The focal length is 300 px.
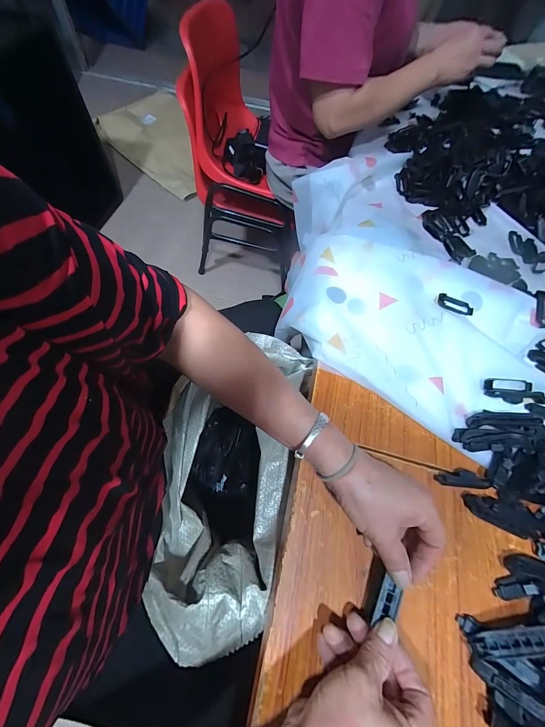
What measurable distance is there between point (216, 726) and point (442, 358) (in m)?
0.51

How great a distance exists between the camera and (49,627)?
0.633 feet

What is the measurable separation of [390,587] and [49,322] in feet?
1.22

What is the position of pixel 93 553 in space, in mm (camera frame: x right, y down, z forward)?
(-134, 138, 229)

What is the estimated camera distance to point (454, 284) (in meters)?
0.46

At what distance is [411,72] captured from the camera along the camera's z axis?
0.48 metres

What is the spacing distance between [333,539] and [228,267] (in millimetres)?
1059

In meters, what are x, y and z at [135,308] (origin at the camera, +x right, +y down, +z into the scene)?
(-0.114, -0.046, 0.236)

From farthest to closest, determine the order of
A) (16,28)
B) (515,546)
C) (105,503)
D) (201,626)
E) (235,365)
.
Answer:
(16,28) > (515,546) > (201,626) > (235,365) > (105,503)

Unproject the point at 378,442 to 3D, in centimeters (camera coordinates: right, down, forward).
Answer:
(12.8, 9.2, 39.4)

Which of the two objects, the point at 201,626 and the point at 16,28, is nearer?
the point at 201,626

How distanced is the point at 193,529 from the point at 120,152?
62.12 inches

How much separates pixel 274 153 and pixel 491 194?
480mm

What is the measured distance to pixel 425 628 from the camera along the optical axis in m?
0.34

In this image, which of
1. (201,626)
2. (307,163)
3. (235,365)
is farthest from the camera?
(307,163)

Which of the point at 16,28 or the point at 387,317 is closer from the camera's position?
the point at 387,317

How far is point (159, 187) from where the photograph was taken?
4.108 feet

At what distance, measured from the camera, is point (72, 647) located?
205 millimetres

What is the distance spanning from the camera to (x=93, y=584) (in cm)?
22.9

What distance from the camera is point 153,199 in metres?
1.28

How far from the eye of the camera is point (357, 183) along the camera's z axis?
0.54 meters

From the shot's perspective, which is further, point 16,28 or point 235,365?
point 16,28

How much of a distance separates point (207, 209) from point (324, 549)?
2.921 ft
